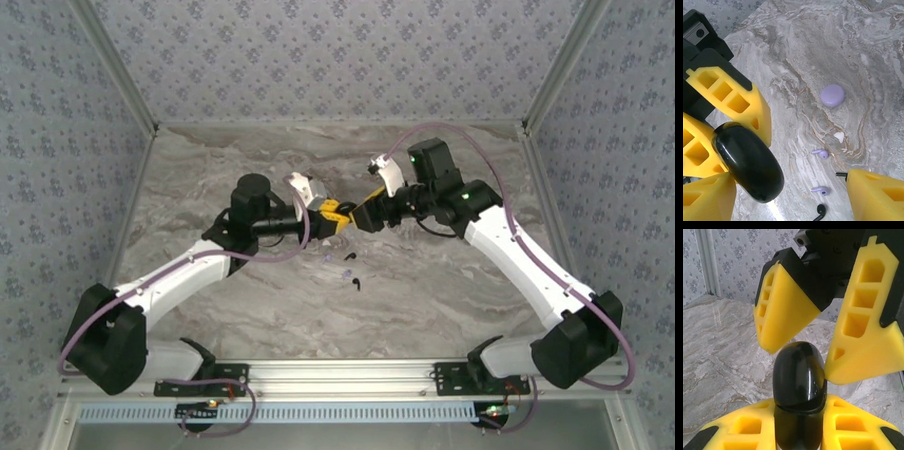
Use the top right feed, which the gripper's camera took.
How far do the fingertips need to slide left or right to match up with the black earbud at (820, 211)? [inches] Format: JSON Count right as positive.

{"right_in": 2.0}

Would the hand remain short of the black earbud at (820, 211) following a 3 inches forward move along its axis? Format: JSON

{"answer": true}

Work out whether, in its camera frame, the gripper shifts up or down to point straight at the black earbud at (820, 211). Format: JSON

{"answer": "down"}

